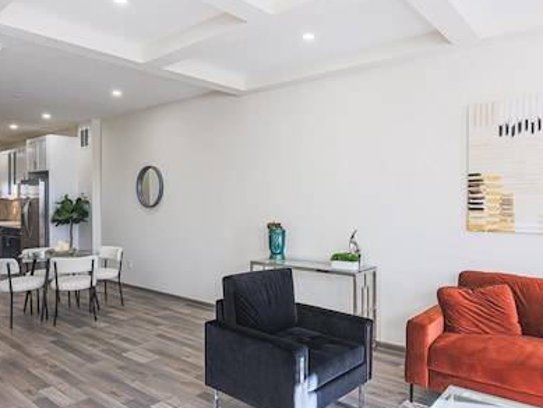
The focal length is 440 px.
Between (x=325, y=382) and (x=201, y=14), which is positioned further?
(x=201, y=14)

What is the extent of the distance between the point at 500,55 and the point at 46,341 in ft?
16.1

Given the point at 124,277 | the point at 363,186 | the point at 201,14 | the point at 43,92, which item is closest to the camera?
the point at 201,14

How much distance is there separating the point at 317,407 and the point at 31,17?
3412mm

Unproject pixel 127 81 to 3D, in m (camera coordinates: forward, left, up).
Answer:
(5.20, 1.64, 1.40)

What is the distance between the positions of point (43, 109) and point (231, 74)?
3438 millimetres

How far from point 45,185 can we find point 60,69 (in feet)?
11.3

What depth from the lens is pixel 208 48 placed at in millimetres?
3744

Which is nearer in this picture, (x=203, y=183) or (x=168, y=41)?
(x=168, y=41)

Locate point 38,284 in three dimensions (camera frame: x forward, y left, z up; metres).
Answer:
(5.19, 2.66, -0.92)

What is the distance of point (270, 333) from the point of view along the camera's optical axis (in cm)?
307

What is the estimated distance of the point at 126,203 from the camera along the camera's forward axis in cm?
712

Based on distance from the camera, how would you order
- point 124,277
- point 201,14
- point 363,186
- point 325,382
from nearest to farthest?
point 325,382, point 201,14, point 363,186, point 124,277

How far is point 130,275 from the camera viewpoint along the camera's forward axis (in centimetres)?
714

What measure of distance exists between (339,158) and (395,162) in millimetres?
618

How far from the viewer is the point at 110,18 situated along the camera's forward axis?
3544 mm

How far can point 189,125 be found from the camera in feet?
19.9

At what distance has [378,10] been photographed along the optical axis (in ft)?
10.6

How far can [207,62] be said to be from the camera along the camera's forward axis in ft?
15.0

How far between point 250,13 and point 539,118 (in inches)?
89.8

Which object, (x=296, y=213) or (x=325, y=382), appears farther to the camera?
(x=296, y=213)

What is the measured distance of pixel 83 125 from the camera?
25.2ft

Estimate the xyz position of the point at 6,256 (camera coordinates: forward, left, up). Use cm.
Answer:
(878, 510, -102)
